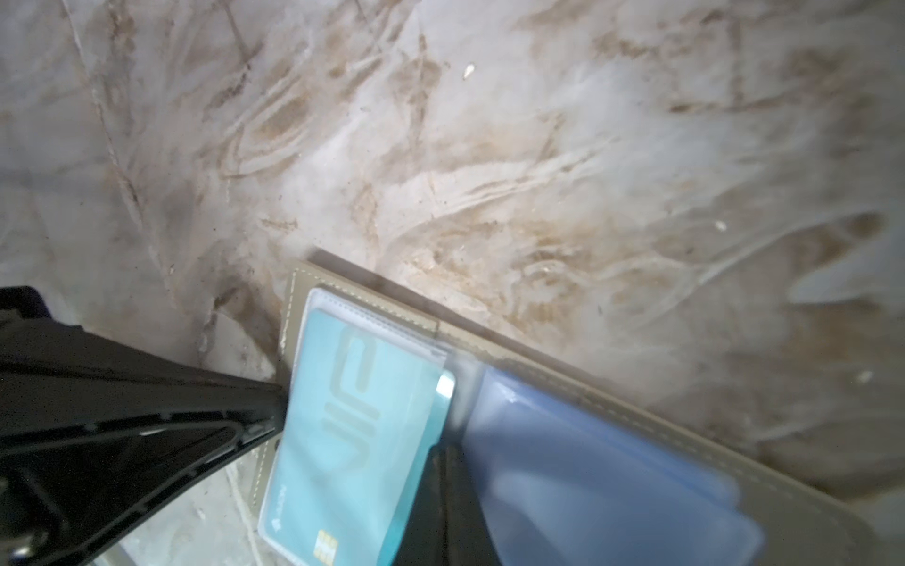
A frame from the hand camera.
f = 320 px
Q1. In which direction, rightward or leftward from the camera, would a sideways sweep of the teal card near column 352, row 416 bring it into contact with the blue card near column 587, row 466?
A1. Rightward.

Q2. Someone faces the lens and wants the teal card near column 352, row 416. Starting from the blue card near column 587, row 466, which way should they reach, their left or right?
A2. Right.

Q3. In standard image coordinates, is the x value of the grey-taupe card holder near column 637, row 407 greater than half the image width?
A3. Yes.

